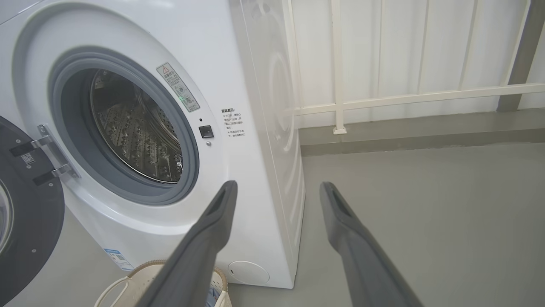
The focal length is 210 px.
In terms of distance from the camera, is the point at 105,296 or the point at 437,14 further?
the point at 437,14

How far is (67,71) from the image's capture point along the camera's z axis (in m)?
0.353

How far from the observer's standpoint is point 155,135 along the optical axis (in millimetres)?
711

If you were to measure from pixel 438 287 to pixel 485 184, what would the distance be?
48.6cm

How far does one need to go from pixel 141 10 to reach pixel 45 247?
1.792 feet

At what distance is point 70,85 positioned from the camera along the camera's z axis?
0.385 metres

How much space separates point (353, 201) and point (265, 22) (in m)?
0.655

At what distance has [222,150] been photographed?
1.200 feet

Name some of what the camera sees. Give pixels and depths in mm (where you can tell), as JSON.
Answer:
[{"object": "low grey step", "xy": [404, 127], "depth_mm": 1021}, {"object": "grey-brown post", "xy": [520, 56]}, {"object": "wall", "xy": [404, 47], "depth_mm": 875}]

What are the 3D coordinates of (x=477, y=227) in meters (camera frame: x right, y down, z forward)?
(0.600, 0.207, 0.576)

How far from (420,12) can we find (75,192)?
1303 mm

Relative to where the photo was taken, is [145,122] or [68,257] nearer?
[145,122]

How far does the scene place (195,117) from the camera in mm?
347

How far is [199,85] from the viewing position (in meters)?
0.299

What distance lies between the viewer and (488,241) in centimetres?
53.1

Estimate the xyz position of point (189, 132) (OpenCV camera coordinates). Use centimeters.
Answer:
(-14.0, -3.9, 36.5)

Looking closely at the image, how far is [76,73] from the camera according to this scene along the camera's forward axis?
365 mm

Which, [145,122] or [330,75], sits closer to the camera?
[145,122]
